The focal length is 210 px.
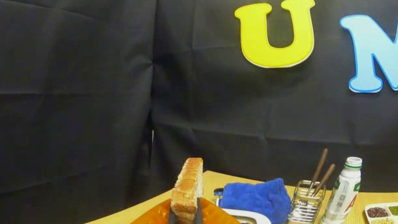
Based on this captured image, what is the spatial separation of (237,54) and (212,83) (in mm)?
171

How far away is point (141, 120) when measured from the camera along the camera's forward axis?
1.028 metres

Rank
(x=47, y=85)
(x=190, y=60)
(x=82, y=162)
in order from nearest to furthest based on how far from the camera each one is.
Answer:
1. (x=47, y=85)
2. (x=82, y=162)
3. (x=190, y=60)

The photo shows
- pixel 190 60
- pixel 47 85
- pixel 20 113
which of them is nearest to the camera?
pixel 20 113

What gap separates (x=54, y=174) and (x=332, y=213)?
907mm

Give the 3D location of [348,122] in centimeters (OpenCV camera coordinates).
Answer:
(47.2, 3.5, 55.3)

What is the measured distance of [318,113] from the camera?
62.1 cm

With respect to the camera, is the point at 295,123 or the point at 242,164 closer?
the point at 295,123

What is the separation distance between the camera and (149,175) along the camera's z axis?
108.7cm

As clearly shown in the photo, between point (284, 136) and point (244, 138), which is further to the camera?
point (244, 138)

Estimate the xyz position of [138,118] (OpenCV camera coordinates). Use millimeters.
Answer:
(-294, 36, 1019)

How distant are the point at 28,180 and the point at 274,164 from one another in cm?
90.9

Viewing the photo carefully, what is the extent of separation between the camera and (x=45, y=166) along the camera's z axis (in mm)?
628

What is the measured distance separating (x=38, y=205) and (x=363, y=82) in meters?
1.252

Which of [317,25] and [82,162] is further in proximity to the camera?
[82,162]

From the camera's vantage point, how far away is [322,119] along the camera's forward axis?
24.09 inches

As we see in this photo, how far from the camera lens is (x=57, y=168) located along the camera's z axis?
0.667 meters

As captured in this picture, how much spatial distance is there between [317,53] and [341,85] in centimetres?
14.8

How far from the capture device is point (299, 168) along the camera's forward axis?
64.9cm

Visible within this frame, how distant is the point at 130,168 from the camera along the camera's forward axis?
97.8 cm

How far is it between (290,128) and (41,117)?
87.8 centimetres

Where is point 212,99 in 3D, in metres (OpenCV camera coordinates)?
(0.054, -0.058, 0.873)

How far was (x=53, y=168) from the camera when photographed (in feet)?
2.143
